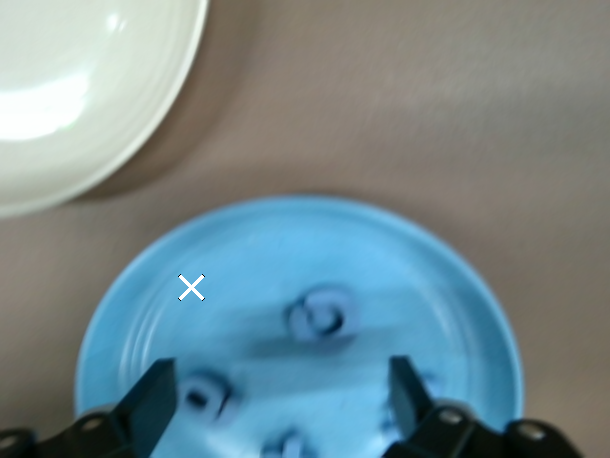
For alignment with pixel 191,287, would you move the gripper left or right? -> left
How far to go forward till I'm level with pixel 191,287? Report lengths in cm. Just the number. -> 1.3
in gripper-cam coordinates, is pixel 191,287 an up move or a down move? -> up
